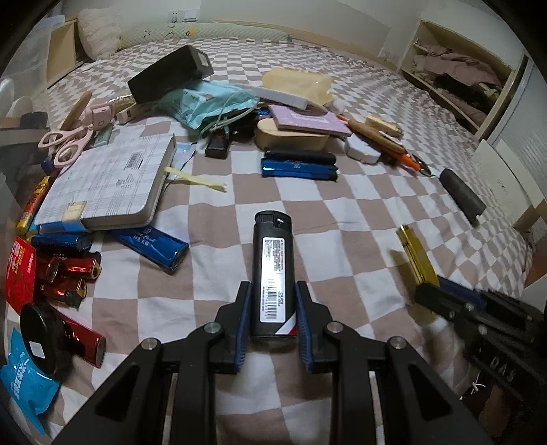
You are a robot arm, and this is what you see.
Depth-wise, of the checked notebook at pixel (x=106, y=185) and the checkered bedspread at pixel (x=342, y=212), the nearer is the checked notebook.
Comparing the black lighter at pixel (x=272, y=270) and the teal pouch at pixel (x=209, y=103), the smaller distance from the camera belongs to the black lighter.
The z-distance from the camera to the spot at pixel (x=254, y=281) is 11.3 cm.
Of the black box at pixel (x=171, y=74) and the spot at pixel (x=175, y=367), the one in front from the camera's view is the spot at pixel (x=175, y=367).
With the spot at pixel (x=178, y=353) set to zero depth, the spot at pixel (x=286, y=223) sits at 6.8 cm.
